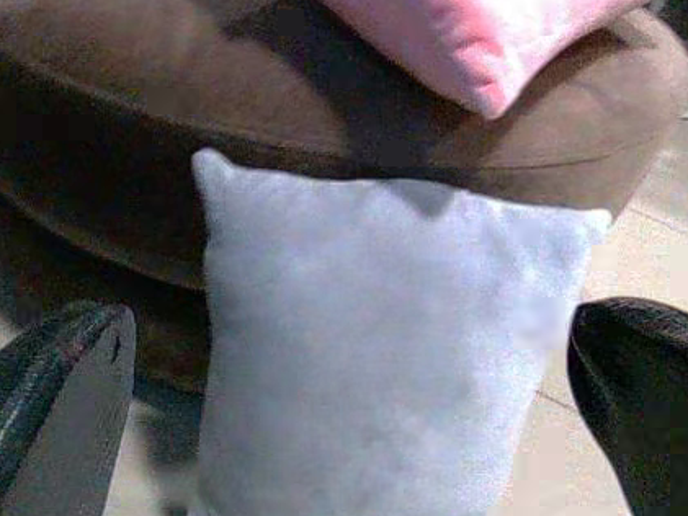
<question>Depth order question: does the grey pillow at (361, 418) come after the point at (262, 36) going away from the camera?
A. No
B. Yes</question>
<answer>A</answer>
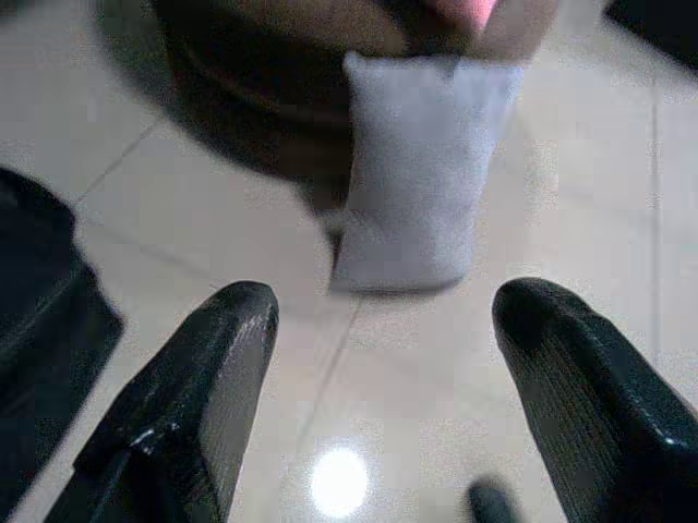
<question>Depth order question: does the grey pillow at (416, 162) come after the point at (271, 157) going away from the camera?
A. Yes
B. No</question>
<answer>B</answer>
